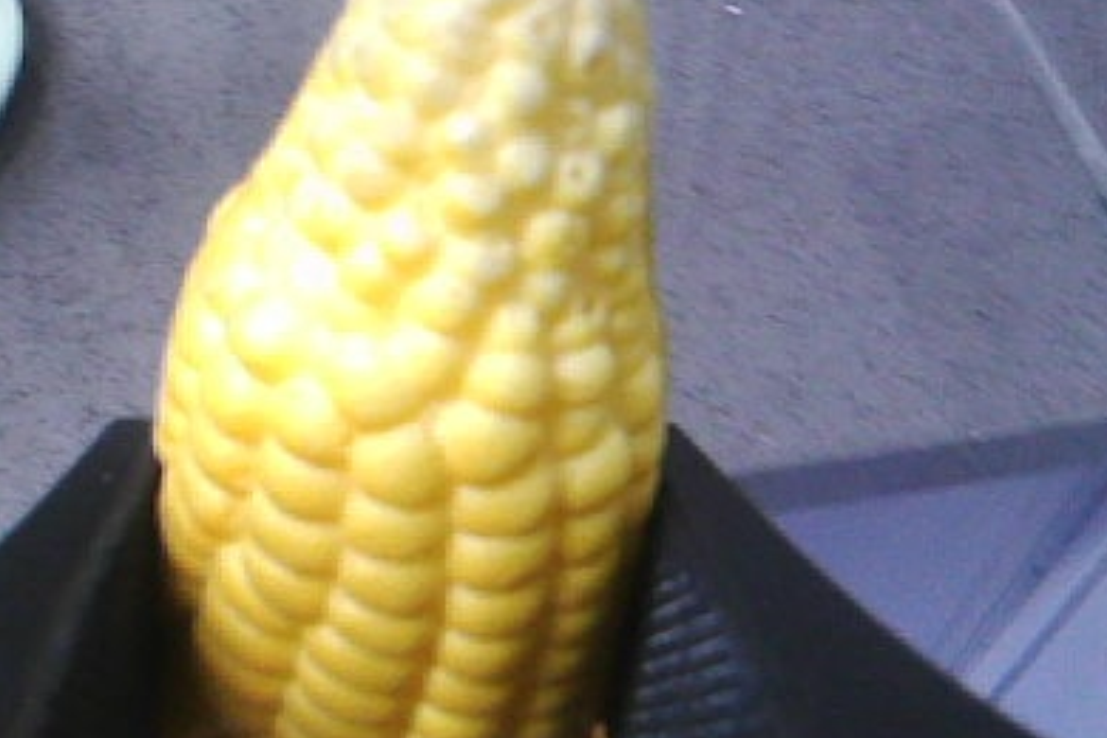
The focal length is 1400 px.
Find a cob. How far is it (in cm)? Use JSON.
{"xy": [410, 418], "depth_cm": 9.2}
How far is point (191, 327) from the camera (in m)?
0.101
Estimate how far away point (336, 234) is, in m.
0.093
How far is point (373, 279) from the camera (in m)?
0.092
